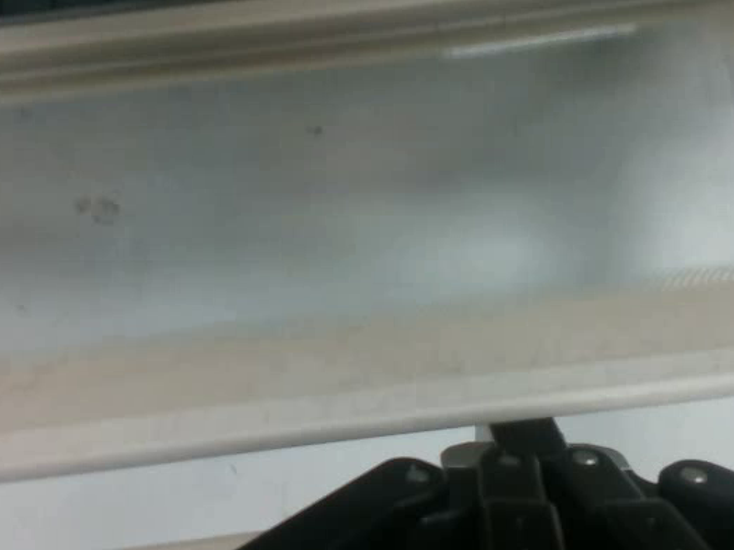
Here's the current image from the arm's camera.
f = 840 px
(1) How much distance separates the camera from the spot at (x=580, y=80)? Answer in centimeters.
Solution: 37.0
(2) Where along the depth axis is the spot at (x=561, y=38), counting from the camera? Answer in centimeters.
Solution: 37.5
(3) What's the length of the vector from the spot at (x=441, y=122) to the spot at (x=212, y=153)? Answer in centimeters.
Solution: 10.1
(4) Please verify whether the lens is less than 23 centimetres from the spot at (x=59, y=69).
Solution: No.
